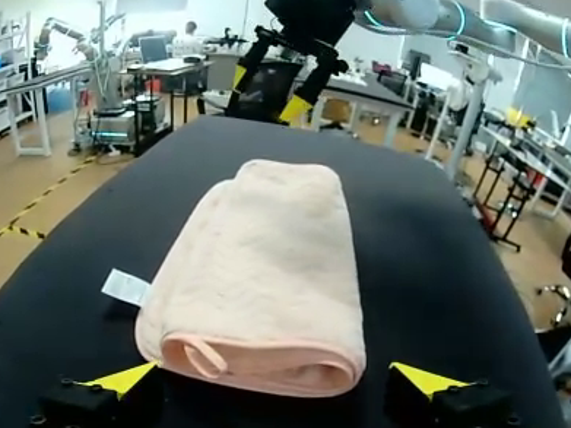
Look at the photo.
1. How far does pixel column 527, row 212 lie from the point of view of this shot in cm? Write numbers in words.
Two hundred eighty-five centimetres
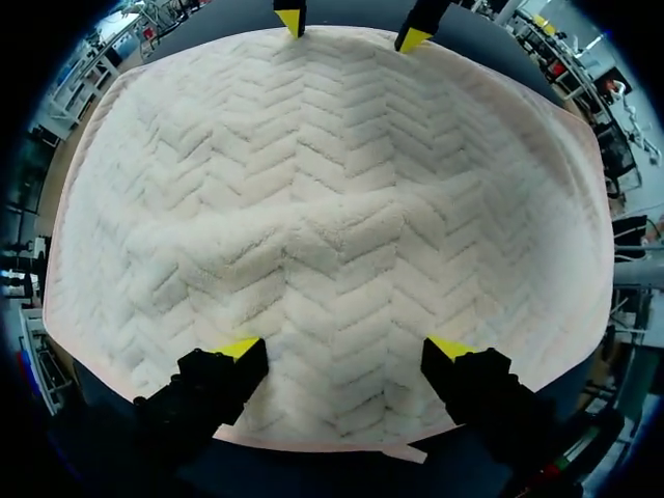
2. How far does pixel column 168, row 279 lie from the point of view of this shot in cm? Write numbers in words.
Nine centimetres
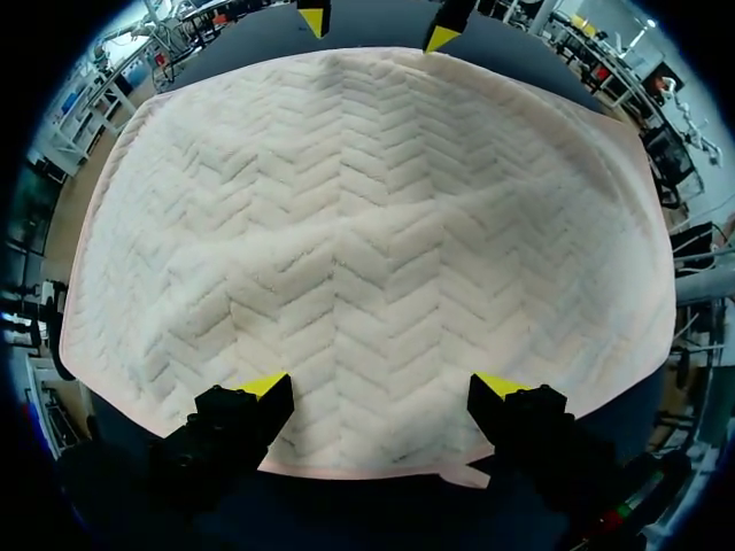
3. How far does pixel column 257, row 136 lie from the point of view of this shot in cm? Write numbers in words.
Thirteen centimetres
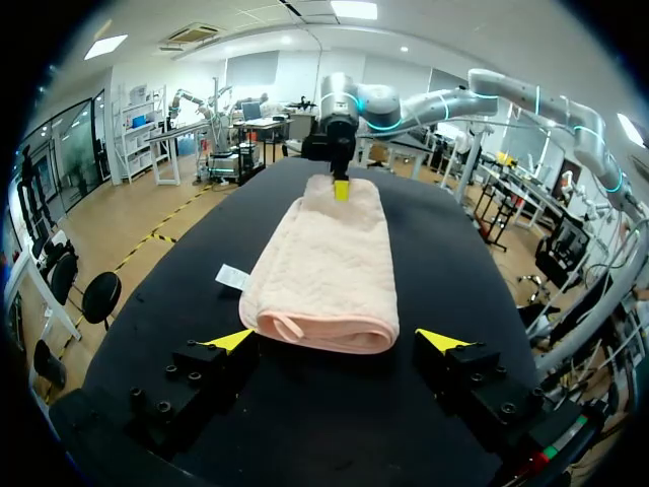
4. How far does pixel column 418, row 415 lie from the point of view of this shot in cm? Write numbers in words.
Seventeen centimetres
